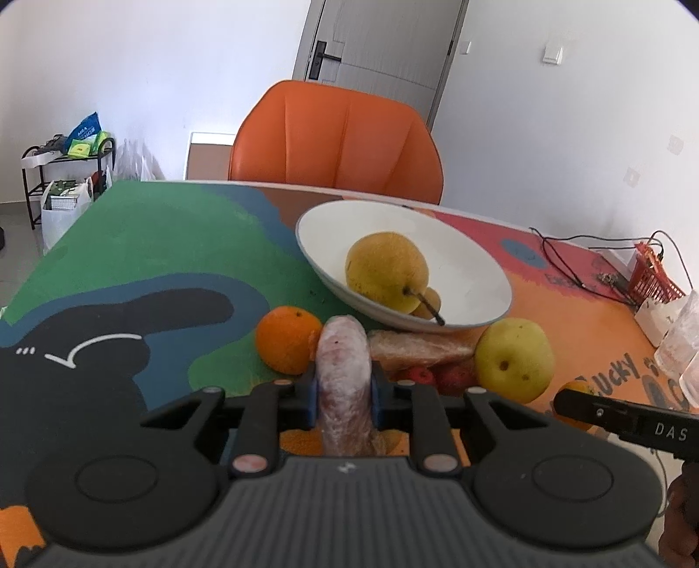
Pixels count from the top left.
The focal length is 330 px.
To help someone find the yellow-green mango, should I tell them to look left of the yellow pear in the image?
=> no
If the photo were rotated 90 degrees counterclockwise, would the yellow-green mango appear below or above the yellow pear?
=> above
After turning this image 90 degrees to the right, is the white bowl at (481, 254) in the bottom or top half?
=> bottom
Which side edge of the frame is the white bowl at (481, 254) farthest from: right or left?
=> left
